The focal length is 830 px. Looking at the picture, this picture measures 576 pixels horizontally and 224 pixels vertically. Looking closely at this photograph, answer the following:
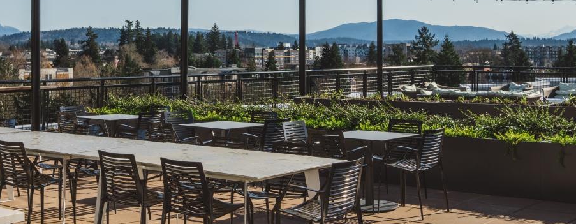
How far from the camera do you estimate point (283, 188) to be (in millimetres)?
5529

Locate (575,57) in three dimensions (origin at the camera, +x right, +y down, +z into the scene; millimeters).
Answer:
(13794, -2602, 39999)

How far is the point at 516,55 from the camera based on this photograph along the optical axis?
3838 centimetres

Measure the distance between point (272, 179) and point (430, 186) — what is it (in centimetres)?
247

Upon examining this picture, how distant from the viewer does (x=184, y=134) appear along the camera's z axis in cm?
860

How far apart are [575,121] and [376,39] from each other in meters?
9.32

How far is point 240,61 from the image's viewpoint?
54721 millimetres

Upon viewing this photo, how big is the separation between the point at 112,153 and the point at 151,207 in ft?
8.62

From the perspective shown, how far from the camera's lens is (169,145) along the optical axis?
254 inches

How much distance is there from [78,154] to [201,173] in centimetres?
142

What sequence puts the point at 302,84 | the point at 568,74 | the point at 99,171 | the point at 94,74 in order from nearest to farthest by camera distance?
1. the point at 99,171
2. the point at 302,84
3. the point at 568,74
4. the point at 94,74

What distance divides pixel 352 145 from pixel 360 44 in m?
50.6

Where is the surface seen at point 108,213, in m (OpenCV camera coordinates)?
(-1.46, 0.83, 6.79)

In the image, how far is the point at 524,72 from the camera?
67.8 feet

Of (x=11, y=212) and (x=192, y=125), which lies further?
(x=192, y=125)

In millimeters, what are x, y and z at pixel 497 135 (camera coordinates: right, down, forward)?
(1969, 223, 7816)

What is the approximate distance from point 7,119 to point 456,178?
5121 millimetres

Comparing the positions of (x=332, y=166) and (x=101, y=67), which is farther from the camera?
(x=101, y=67)

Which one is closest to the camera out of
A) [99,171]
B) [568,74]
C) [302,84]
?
[99,171]

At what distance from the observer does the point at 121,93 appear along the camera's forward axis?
14091 mm

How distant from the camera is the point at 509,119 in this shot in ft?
26.2

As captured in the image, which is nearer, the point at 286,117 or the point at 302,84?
the point at 286,117

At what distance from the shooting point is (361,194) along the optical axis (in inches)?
292
